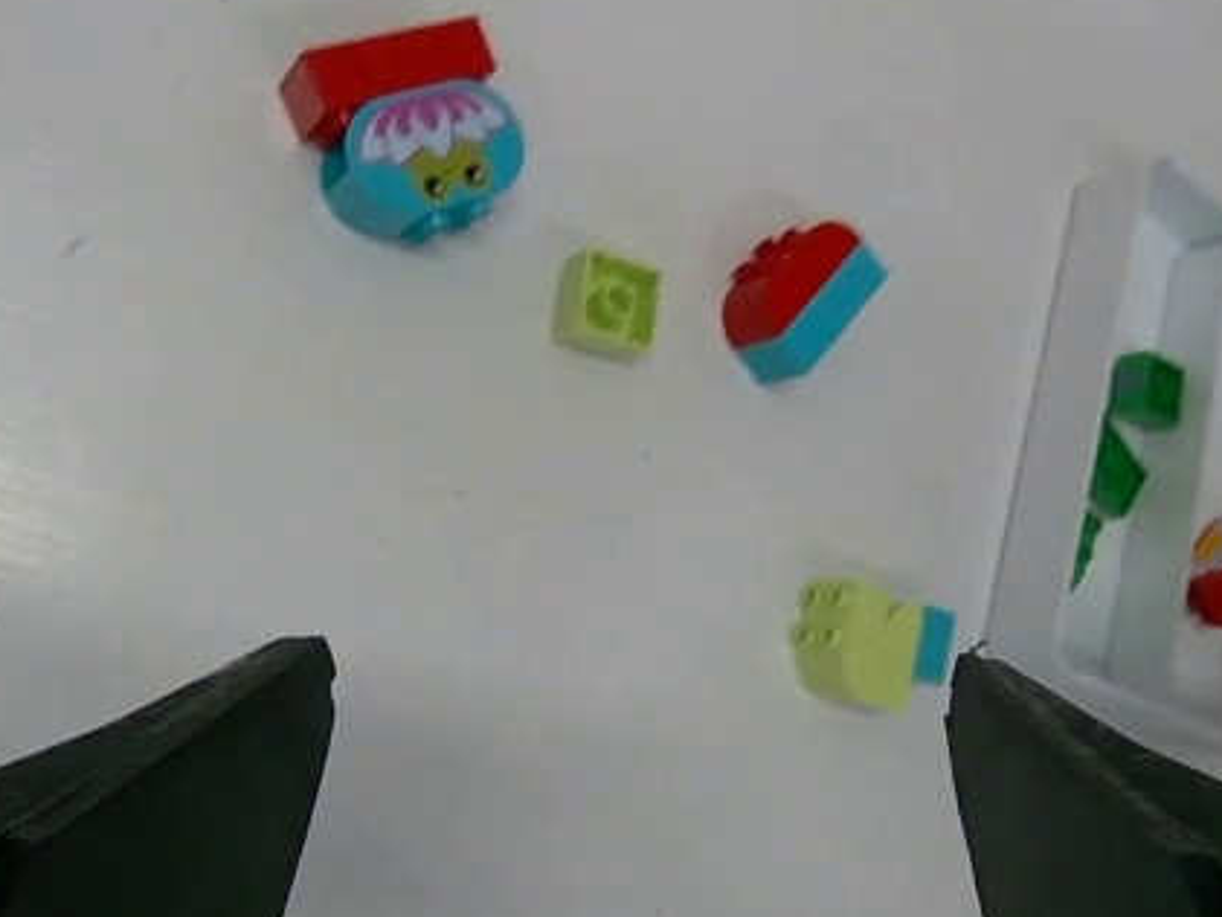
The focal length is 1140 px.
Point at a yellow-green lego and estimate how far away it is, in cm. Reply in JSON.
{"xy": [605, 291], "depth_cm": 41.2}
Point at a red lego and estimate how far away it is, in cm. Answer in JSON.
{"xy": [326, 79], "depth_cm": 35.1}
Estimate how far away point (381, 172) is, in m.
0.359
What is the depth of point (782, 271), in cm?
44.7
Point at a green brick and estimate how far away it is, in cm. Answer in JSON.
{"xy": [1147, 384], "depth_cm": 57.5}
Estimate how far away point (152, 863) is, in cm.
10.0
